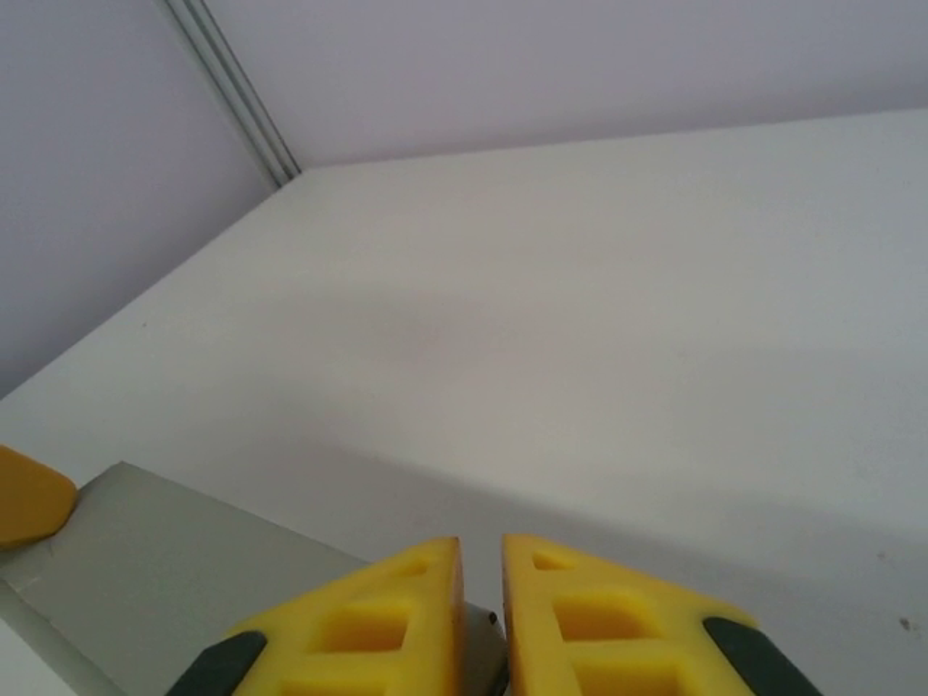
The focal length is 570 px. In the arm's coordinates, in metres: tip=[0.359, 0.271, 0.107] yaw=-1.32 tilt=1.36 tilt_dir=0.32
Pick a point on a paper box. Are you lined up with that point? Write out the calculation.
Paper box: at (160, 573)
Going straight down, the gripper lands: below the image
Gap right in the image: about -0.080 m
Gap up in the image: about 0.017 m
Image right, in the arm's axes = (cos(yaw), sin(yaw)) = (cos(-1.32), sin(-1.32)) = (0.248, -0.969)
Image up, in the arm's axes = (-sin(yaw), cos(yaw)) = (0.969, 0.248)
Move = gap right * image right + gap up * image up = -0.080 * (0.248, -0.969) + 0.017 * (0.969, 0.248) = (-0.003, 0.082) m
Goal = tip + move = (0.359, 0.271) + (-0.003, 0.082) = (0.356, 0.353) m
Distance to move = sqrt((-0.003)^2 + 0.082^2) = 0.082 m
Lined up (within 0.02 m)? 0.082 >= 0.02, so no
